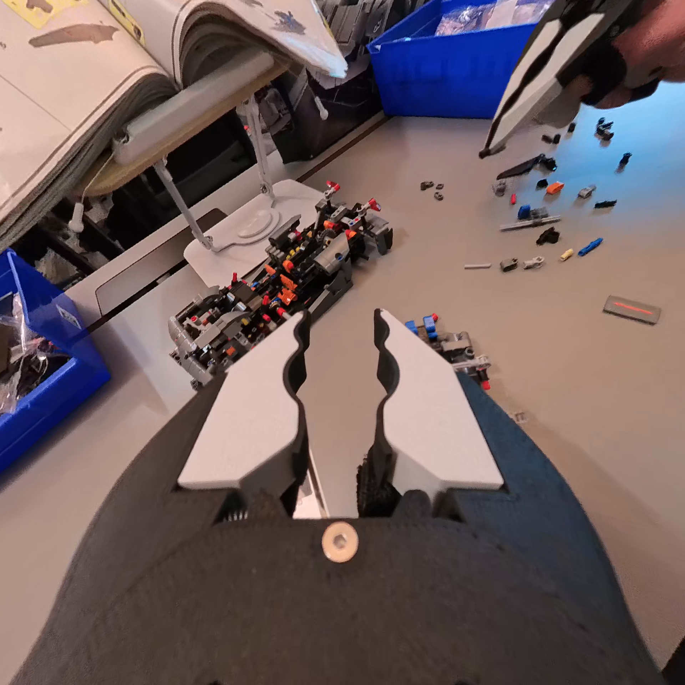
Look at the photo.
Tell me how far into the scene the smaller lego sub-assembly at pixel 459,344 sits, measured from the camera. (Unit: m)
about 0.234 meters
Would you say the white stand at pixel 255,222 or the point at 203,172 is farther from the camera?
the point at 203,172
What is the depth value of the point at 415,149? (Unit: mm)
about 453 millimeters
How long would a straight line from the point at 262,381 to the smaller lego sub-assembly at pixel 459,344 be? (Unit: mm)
about 189 millimeters
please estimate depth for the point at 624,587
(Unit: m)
about 0.152 meters
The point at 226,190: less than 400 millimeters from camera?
no
